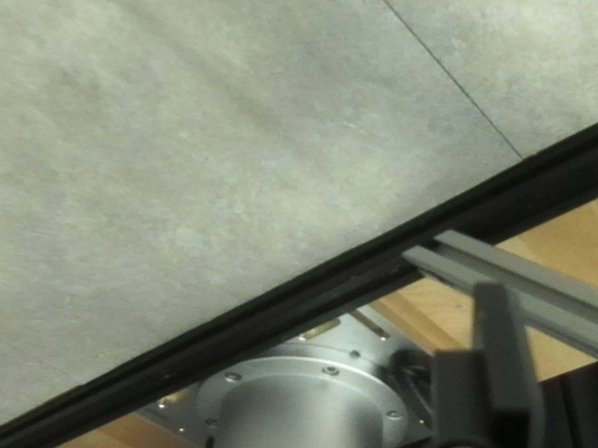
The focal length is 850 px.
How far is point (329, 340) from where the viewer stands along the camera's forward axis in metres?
0.455

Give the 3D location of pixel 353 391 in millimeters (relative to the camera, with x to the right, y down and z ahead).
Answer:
(31, 94, 469)

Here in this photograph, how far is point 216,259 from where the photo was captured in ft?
1.324

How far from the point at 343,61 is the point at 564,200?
102 millimetres

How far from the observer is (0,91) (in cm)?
34.8

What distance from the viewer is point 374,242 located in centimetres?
37.9

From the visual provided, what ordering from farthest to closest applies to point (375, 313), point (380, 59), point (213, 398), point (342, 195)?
point (213, 398), point (375, 313), point (342, 195), point (380, 59)

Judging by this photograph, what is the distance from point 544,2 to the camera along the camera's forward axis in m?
0.287

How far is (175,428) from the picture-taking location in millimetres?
502

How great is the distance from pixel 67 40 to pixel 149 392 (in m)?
0.206

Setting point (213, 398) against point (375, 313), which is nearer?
point (375, 313)

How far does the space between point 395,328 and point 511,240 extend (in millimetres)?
83

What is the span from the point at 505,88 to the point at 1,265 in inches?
10.08

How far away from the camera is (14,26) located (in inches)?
12.82

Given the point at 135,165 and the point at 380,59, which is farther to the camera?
the point at 135,165

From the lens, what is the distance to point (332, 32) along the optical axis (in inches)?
12.14

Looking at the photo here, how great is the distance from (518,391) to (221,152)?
253 millimetres

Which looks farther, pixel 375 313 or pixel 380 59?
pixel 375 313

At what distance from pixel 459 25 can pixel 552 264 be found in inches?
5.37

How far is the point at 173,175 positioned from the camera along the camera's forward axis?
36.9 cm

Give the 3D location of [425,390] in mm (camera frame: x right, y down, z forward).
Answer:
(73, 96, 475)

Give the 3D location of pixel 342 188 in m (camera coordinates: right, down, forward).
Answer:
(0.019, -0.015, 0.361)

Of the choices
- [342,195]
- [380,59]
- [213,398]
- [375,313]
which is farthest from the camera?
[213,398]
